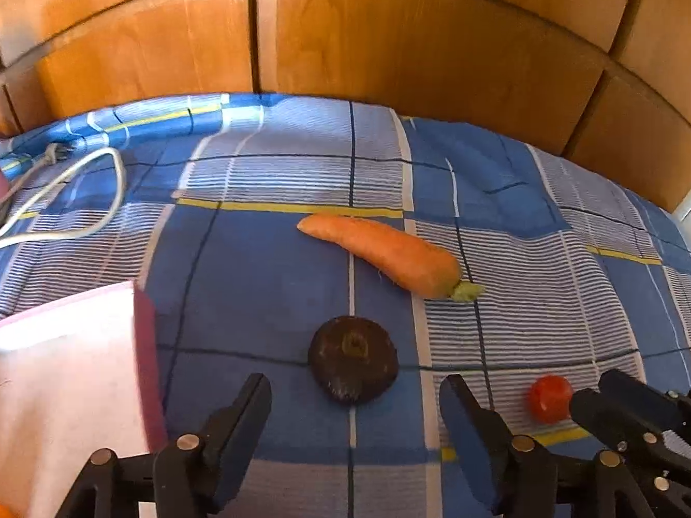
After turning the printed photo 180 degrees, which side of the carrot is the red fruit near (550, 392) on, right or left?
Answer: Left.
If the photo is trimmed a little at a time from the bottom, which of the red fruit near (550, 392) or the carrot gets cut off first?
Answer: The red fruit.
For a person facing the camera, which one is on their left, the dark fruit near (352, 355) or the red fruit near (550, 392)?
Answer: The red fruit.
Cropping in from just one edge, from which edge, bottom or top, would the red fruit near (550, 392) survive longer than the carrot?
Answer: Top.
